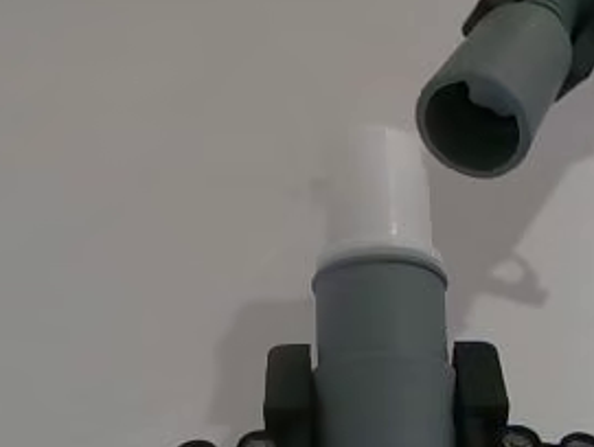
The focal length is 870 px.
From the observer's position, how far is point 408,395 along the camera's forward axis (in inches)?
5.93

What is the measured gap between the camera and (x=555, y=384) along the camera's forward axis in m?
0.338

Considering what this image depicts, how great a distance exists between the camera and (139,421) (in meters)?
0.325

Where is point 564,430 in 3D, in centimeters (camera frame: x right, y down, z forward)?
(10.4, 8.0, 32.3)

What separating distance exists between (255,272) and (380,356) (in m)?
0.235

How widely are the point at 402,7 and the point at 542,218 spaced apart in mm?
209

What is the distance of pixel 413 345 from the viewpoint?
0.507 ft

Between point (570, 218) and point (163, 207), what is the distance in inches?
7.60

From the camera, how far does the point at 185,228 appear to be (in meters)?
0.403

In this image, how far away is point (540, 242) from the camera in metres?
0.393

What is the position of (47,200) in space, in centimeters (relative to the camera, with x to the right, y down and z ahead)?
(-11.6, -1.0, 41.2)

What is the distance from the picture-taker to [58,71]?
48.8 cm

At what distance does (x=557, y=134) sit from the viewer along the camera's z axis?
44.5 centimetres

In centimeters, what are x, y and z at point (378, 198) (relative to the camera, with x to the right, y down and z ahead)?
(1.6, -0.5, 16.5)

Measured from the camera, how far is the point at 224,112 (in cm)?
47.0

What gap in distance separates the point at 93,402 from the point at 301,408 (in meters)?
0.196
